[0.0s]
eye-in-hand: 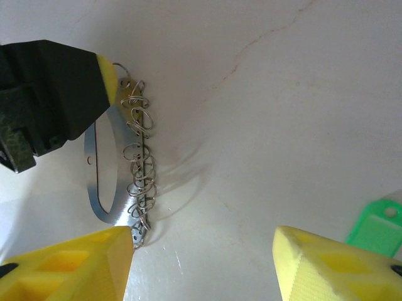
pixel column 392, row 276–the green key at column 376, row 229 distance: 9.0 centimeters
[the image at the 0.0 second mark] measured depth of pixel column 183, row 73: 19.2 centimeters
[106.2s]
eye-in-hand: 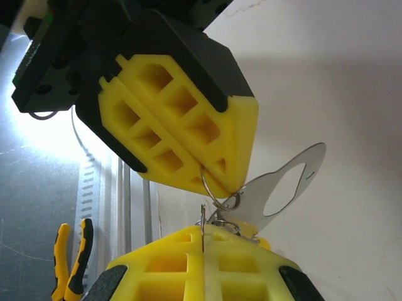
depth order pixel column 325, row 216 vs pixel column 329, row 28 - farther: pixel column 329, row 28
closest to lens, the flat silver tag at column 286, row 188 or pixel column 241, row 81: pixel column 241, row 81
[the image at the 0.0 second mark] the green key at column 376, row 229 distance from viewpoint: 13.3 centimeters
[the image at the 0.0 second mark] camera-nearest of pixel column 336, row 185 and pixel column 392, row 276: pixel column 392, row 276
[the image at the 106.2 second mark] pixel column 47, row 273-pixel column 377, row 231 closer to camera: pixel column 377, row 231
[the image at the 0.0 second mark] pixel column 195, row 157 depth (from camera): 19.1 centimeters
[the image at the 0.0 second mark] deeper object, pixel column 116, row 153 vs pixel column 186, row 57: pixel column 116, row 153
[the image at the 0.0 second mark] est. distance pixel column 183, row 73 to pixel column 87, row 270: 15.9 centimeters
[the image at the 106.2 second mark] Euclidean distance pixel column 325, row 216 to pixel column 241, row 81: 21.2 centimeters
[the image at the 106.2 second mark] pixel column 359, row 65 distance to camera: 31.0 centimeters
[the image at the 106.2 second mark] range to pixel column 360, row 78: 30.3 centimeters
